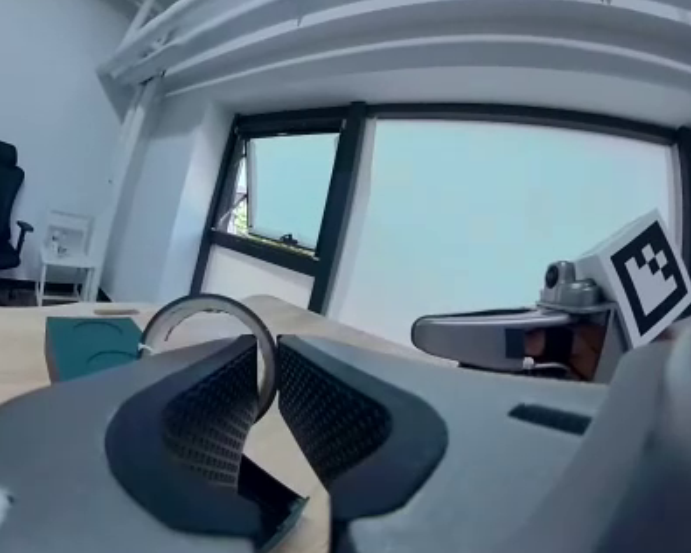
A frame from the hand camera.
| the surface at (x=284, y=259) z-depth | 1.5 m |
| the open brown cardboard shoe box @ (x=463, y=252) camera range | no open brown cardboard shoe box visible |
